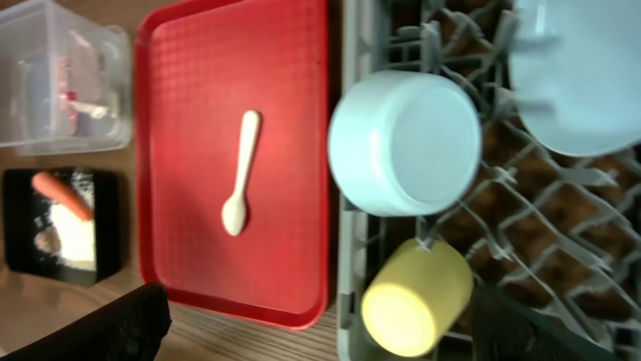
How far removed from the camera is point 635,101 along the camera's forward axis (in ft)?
0.520

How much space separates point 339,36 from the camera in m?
0.352

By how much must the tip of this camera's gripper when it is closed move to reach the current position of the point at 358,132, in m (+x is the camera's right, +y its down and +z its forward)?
(0.028, -0.066, 0.125)

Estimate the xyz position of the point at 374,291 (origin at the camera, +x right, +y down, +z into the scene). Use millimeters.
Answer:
(42, 83, 241)

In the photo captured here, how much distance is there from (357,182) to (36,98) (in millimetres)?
667

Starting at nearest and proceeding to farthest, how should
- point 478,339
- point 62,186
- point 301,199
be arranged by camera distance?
point 478,339
point 301,199
point 62,186

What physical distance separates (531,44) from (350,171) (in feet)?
0.590

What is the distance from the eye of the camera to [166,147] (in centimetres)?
46.2

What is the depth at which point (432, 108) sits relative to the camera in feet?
0.720

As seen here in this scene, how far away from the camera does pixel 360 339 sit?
27.1 cm

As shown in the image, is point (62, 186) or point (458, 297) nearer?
point (458, 297)

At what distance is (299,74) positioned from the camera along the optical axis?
37.4 centimetres

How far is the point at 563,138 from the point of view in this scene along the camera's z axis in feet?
0.664

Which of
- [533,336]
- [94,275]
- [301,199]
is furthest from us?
[94,275]

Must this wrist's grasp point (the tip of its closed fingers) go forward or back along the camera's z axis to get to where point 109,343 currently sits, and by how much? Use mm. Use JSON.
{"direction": "back", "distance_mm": 25}

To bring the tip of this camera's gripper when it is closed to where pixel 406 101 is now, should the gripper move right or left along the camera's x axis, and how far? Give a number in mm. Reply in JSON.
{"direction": "right", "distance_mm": 58}

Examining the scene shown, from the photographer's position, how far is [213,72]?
425mm

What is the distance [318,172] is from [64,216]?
0.494 metres

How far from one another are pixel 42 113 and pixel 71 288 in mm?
317

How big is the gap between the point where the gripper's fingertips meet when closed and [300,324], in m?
0.306

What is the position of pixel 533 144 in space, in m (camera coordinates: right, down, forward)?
(0.174, -0.028, 0.259)

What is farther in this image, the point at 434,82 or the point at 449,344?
the point at 449,344

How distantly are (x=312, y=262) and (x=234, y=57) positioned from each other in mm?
271

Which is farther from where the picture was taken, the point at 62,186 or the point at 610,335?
the point at 62,186

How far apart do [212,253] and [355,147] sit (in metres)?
0.295

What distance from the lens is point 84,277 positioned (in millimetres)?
518

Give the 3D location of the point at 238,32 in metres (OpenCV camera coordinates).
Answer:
(-0.099, -0.185, 0.406)
